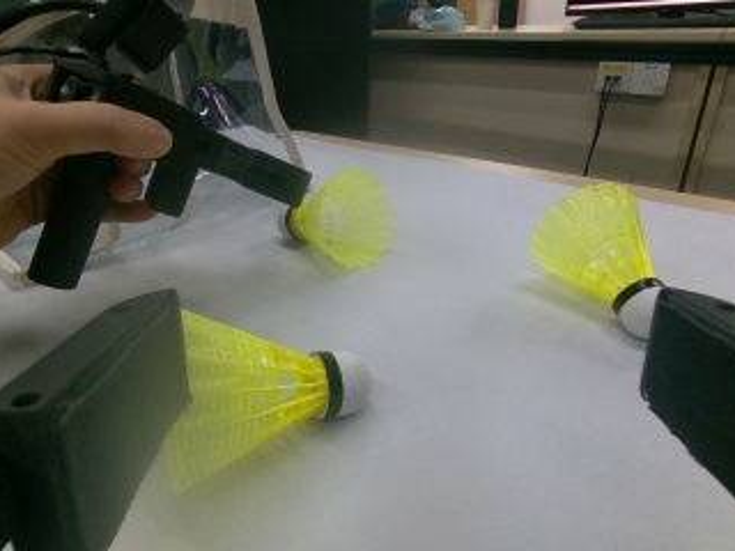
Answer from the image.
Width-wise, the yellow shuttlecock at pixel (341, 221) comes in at 59 mm.
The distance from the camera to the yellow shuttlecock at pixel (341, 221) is 348 mm.
